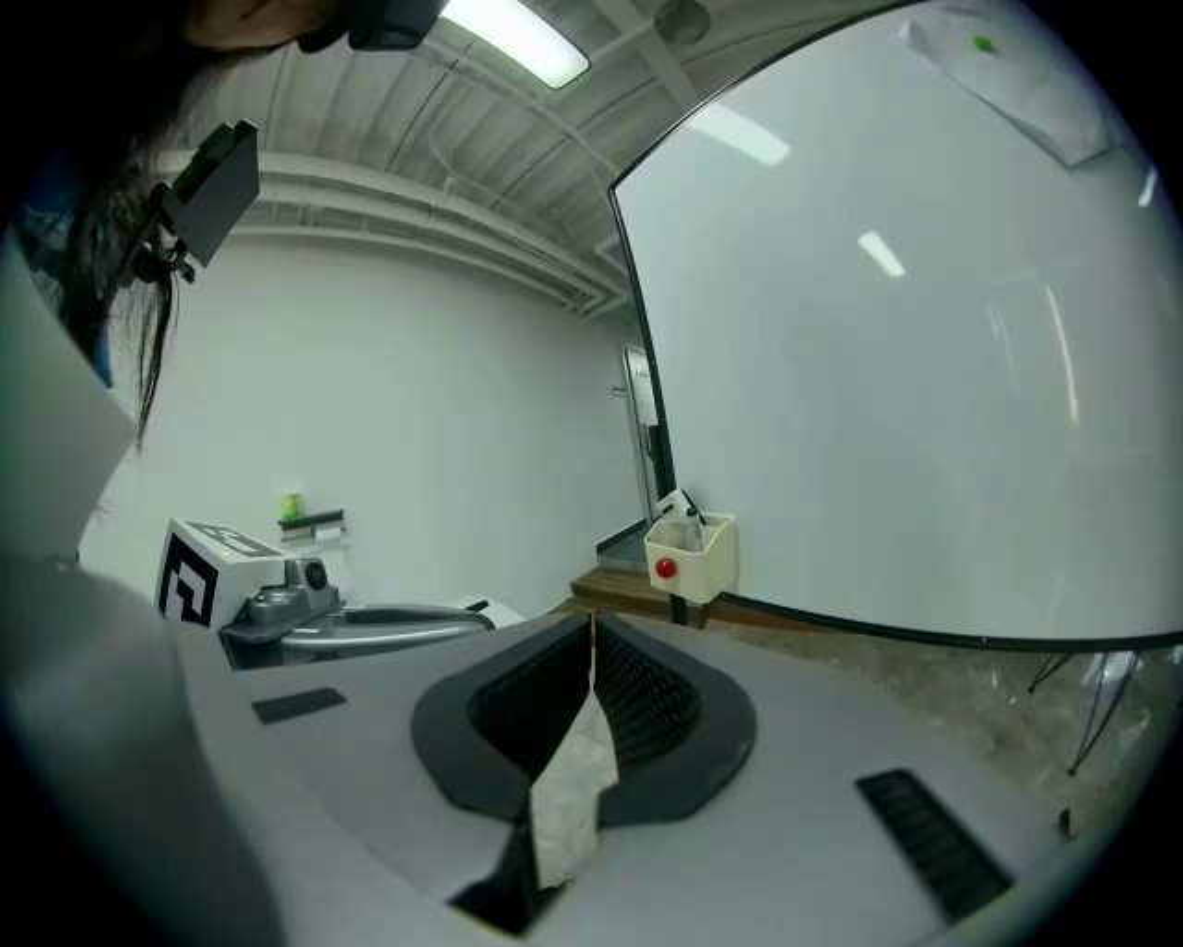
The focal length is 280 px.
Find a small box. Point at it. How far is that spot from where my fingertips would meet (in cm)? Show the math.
Where the fingertips would meet: at (576, 606), depth ≈ 10.7 cm
Small box: at (708, 574), depth ≈ 37.5 cm
Ahead = object depth − fingertip depth = 37.5 − 10.7 = 26.8 cm
Right of the fingertips ≈ 17.4 cm
Down from the fingertips ≈ 9.1 cm
Total distance = √(ahead² + right² + down²) = √(26.8² + 17.4² + 9.1²) = 33.2 cm
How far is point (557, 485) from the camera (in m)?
2.121
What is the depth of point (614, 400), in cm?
279.4
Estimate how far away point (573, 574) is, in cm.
215.8
